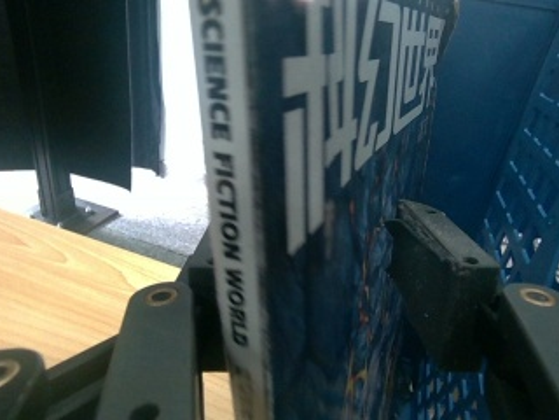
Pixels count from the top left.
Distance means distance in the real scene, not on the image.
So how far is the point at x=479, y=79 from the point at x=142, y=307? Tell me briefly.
Straight line: 21.4 cm.
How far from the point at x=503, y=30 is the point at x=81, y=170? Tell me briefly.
I'd say 149.2 cm.
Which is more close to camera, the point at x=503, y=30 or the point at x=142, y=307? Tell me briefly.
Closer: the point at x=142, y=307
